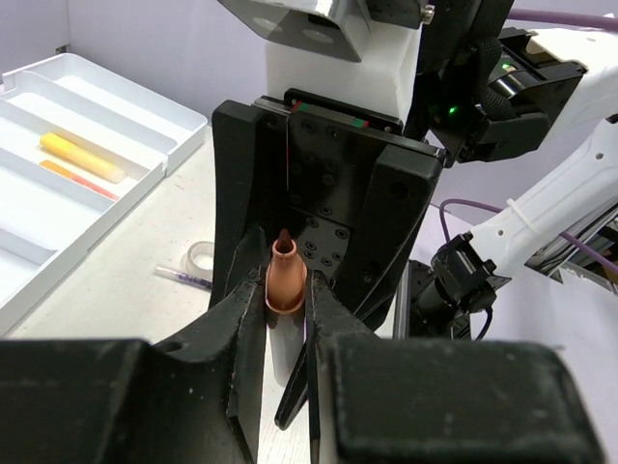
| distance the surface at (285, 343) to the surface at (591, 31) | 0.30 m. |
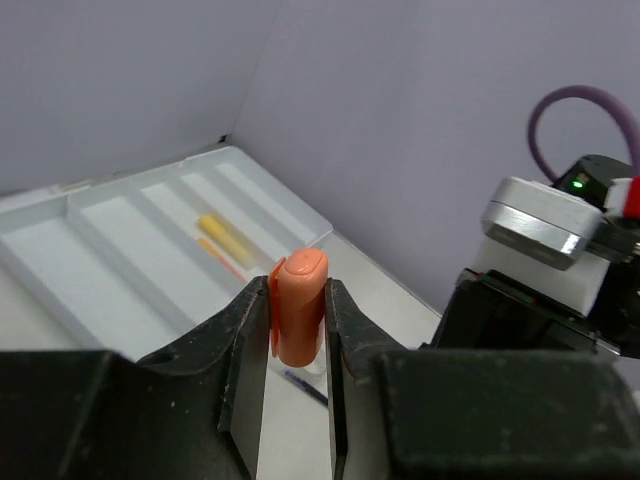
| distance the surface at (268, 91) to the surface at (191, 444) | 0.84 m. |
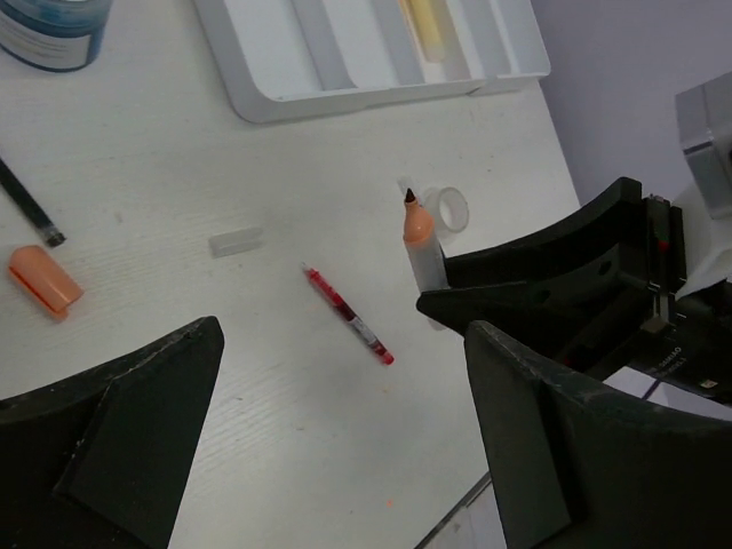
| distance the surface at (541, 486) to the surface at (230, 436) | 0.28 m. |
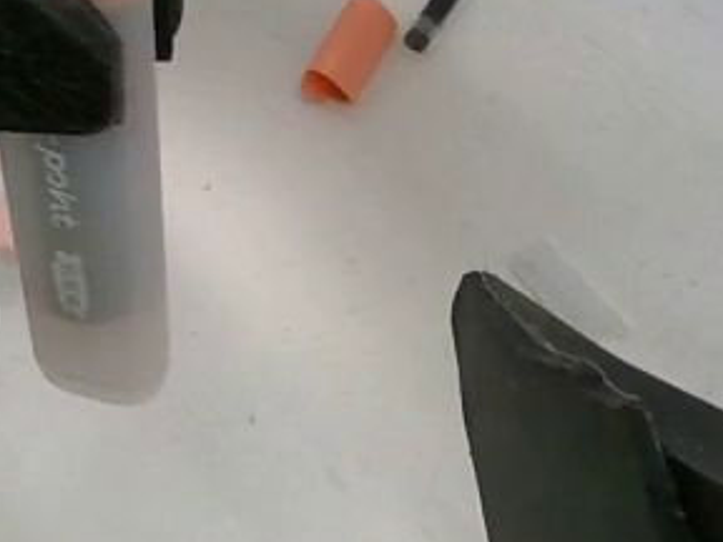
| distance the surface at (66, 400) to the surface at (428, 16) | 0.21 m. |
